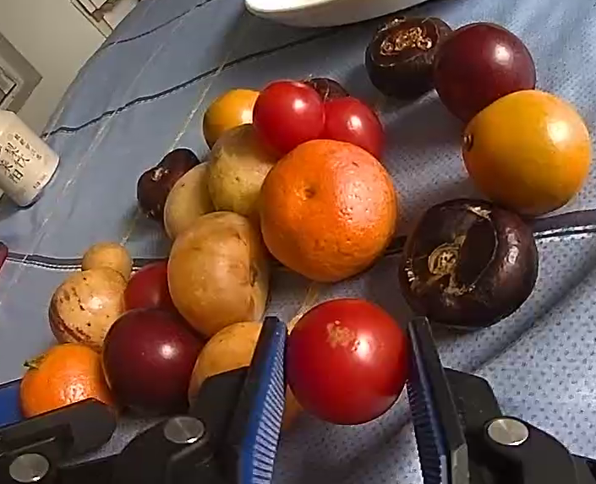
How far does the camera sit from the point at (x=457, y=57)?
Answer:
I'd say 170mm.
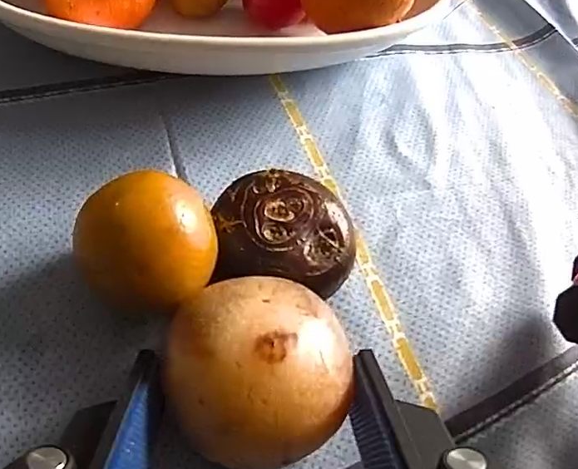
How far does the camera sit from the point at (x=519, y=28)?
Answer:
I'd say 279mm.
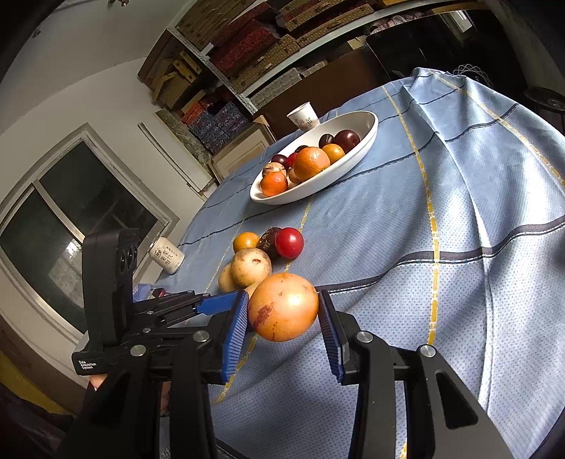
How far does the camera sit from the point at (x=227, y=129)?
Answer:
I'd say 1553mm.
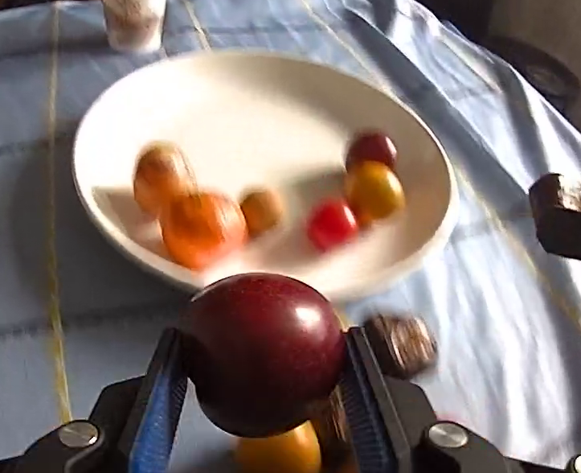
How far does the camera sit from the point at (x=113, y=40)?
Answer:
I'd say 441mm.
